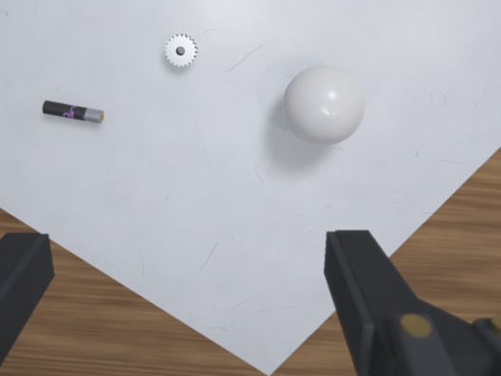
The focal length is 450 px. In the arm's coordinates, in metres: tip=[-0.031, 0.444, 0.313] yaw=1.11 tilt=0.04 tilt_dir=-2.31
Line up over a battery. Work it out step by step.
Battery: pixel (73, 112)
Spot straight below the gripper: (226, 73)
Gap right in the picture ≈ -0.115 m
Gap up in the picture ≈ -0.028 m
Picture right, in the arm's axes = (cos(yaw), sin(yaw)) = (cos(1.11), sin(1.11)) = (0.445, 0.896)
Picture up, in the arm's axes = (-sin(yaw), cos(yaw)) = (-0.896, 0.445)
Move = gap right * picture right + gap up * picture up = -0.115 * (0.445, 0.896) + (-0.028) * (-0.896, 0.445) = (-0.026, -0.116) m
New position = tip + move = (-0.031, 0.444) + (-0.026, -0.116) = (-0.057, 0.328) m
Length of the move = sqrt((-0.026)^2 + (-0.116)^2) = 0.119 m
Lined up to begin with (within 0.02 m)? 0.119 >= 0.02, so no
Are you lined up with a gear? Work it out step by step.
Gear: pixel (175, 52)
Spot straight below the gripper: (226, 73)
Gap right in the picture ≈ -0.036 m
Gap up in the picture ≈ 0.017 m
Picture right, in the arm's axes = (cos(yaw), sin(yaw)) = (cos(1.11), sin(1.11)) = (0.445, 0.896)
Picture up, in the arm's axes = (-sin(yaw), cos(yaw)) = (-0.896, 0.445)
Move = gap right * picture right + gap up * picture up = -0.036 * (0.445, 0.896) + 0.017 * (-0.896, 0.445) = (-0.031, -0.025) m
New position = tip + move = (-0.031, 0.444) + (-0.031, -0.025) = (-0.062, 0.419) m
Length of the move = sqrt((-0.031)^2 + (-0.025)^2) = 0.040 m
Lined up (within 0.02 m)? 0.040 >= 0.02, so no
